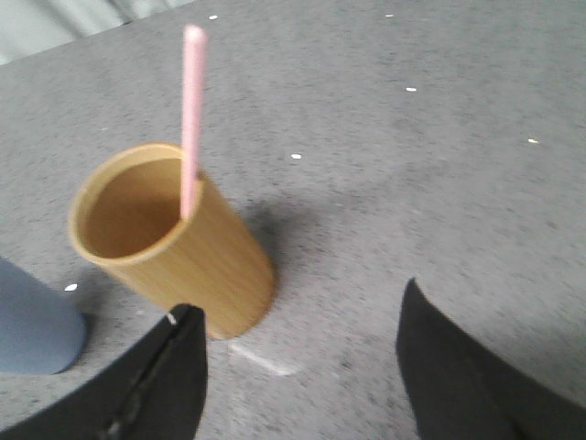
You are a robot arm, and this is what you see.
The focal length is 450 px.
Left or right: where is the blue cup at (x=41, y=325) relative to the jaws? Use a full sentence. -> To grasp the blue cup at (x=41, y=325), the jaws have to slide left.
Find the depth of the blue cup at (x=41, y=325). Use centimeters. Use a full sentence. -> In camera coordinates, the blue cup at (x=41, y=325) has a depth of 32.2 cm.
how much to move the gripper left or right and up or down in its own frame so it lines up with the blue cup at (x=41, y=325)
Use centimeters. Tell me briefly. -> It's 18.0 cm left and 11.9 cm down.
